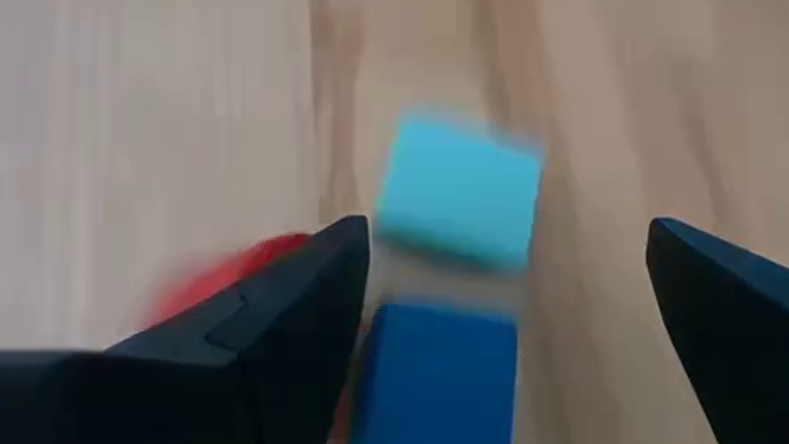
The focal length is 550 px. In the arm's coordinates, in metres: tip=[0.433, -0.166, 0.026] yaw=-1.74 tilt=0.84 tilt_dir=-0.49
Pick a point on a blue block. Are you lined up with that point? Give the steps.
Blue block: at (426, 369)
Going straight down, the gripper lands at: (493, 259)
Gap right in the picture ≈ -0.014 m
Gap up in the picture ≈ -0.023 m
Picture right, in the arm's axes = (cos(yaw), sin(yaw)) = (cos(-1.74), sin(-1.74)) = (-0.168, -0.986)
Picture up, in the arm's axes = (-sin(yaw), cos(yaw)) = (0.986, -0.168)
Move = gap right × picture right + gap up × picture up = -0.014 × (-0.168, -0.986) + (-0.023) × (0.986, -0.168) = (-0.020, 0.018) m
Goal = tip + move = (0.433, -0.166) + (-0.020, 0.018) = (0.413, -0.148) m
Length of the move = √((-0.020)² + 0.018²) = 0.027 m
Lined up (within 0.02 m)? 0.027 ≥ 0.02, so no
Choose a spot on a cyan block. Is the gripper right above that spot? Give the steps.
Cyan block: at (456, 190)
Going straight down, the gripper lands at: (493, 259)
Gap right in the picture ≈ -0.008 m
Gap up in the picture ≈ 0.014 m
Picture right, in the arm's axes = (cos(yaw), sin(yaw)) = (cos(-1.74), sin(-1.74)) = (-0.168, -0.986)
Picture up, in the arm's axes = (-sin(yaw), cos(yaw)) = (0.986, -0.168)
Move = gap right × picture right + gap up × picture up = -0.008 × (-0.168, -0.986) + 0.014 × (0.986, -0.168) = (0.015, 0.006) m
Goal = tip + move = (0.433, -0.166) + (0.015, 0.006) = (0.448, -0.160) m
Length of the move = √(0.015² + 0.006²) = 0.016 m
Lined up (within 0.02 m)? 0.016 < 0.02, so yes
